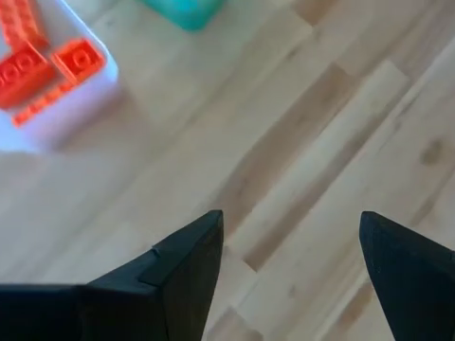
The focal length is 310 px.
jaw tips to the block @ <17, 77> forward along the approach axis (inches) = 7.8
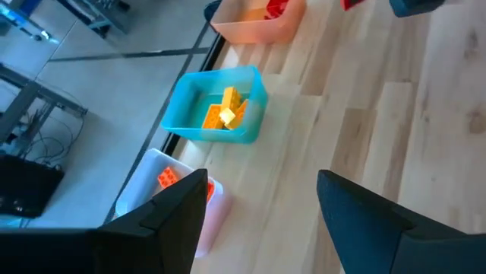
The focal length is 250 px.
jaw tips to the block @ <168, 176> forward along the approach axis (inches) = 12.6
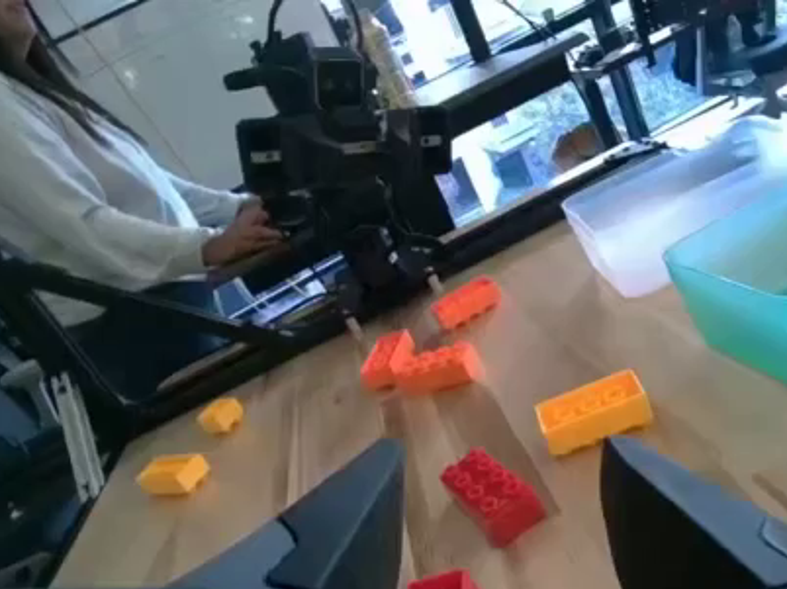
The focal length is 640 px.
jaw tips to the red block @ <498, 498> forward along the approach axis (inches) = 7.9
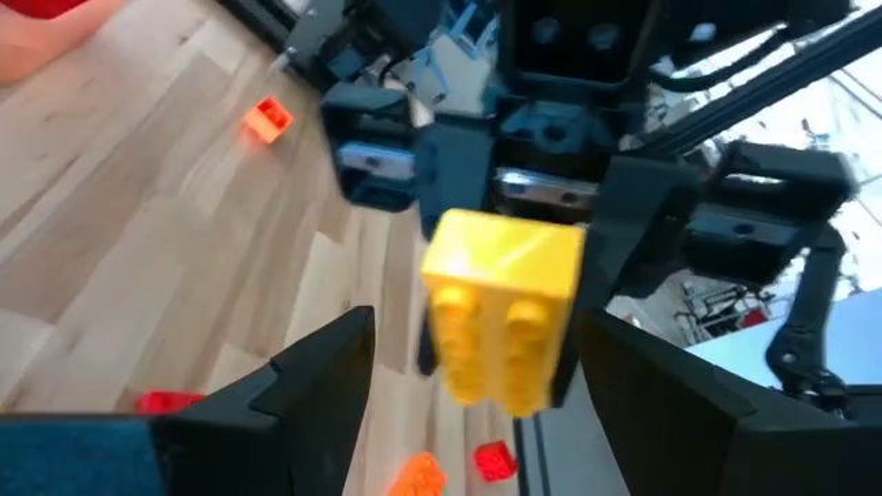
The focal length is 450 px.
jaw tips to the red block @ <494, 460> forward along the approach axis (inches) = 10.1
